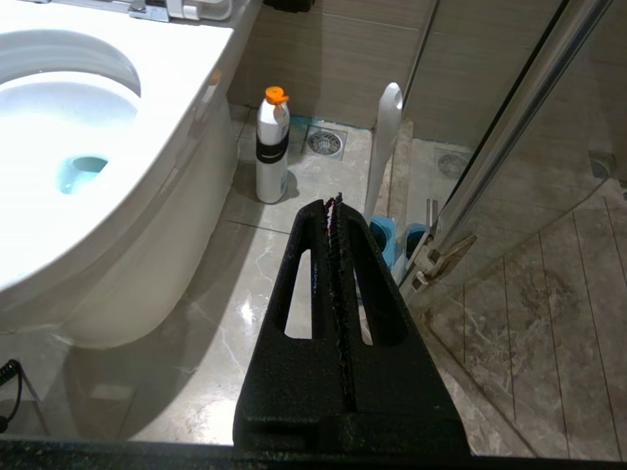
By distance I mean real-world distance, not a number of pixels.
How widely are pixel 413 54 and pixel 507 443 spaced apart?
749 millimetres

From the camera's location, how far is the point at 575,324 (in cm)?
82.5

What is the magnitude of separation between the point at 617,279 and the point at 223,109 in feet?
2.820

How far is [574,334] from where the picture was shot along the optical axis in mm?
812

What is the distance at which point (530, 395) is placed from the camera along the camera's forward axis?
736 mm

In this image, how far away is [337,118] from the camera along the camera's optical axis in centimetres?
106.8

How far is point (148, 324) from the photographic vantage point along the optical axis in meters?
0.719

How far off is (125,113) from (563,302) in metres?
0.858

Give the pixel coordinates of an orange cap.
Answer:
(275, 94)

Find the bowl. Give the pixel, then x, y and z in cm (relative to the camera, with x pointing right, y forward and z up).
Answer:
(179, 124), at (-15.1, 46.8, 12.5)

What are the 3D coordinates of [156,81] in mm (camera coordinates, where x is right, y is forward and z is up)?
(-190, 497, 185)

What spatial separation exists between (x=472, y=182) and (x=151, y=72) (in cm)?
39.2

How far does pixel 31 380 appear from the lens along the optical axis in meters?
0.676

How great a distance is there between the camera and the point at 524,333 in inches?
31.55

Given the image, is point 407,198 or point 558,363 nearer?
point 558,363

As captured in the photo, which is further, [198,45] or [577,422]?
[577,422]

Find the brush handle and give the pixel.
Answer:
[385, 143]

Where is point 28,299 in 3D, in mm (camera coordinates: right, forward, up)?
(-259, 365, -58)

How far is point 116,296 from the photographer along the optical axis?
606 millimetres
